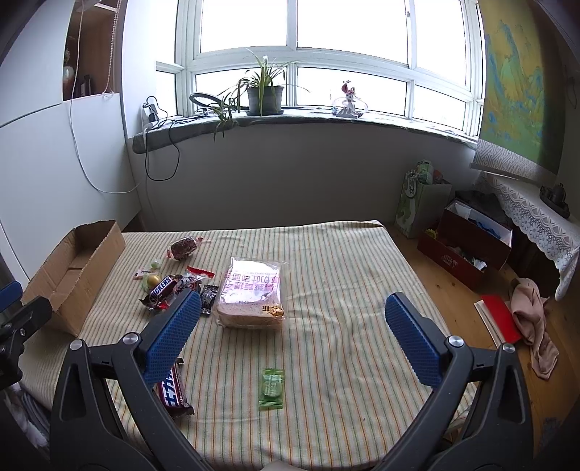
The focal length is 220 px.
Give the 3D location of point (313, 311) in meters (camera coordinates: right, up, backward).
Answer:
(0.029, -0.111, -0.286)

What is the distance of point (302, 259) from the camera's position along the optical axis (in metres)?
0.378

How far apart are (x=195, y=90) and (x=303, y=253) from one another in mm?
1449

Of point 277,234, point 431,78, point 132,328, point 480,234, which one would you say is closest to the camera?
point 132,328

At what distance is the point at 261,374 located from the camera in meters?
0.207

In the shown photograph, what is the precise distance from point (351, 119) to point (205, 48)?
1191 millimetres

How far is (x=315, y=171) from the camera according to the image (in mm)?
790

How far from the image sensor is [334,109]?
850 millimetres

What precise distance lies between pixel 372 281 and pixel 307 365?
0.556ft

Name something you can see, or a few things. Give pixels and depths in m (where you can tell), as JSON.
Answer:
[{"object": "bagged bread loaf", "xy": [251, 294], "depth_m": 0.263}, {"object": "cloth", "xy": [533, 319]}, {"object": "potted plant", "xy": [262, 94], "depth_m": 0.655}, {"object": "green bag", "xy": [416, 199], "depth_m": 0.759}, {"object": "empty cardboard box", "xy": [73, 268]}, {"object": "green candy", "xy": [272, 388], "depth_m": 0.191}]

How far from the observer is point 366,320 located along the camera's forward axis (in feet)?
0.873

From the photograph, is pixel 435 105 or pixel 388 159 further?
pixel 435 105

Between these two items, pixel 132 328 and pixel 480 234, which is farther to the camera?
pixel 480 234

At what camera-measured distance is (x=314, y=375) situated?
20.7cm

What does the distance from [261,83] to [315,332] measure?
0.755 m

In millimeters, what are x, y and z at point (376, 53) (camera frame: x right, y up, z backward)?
(608, 1261, -1146)

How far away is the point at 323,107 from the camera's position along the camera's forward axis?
130.3 cm

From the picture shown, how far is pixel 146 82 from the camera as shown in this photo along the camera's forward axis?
0.698 meters
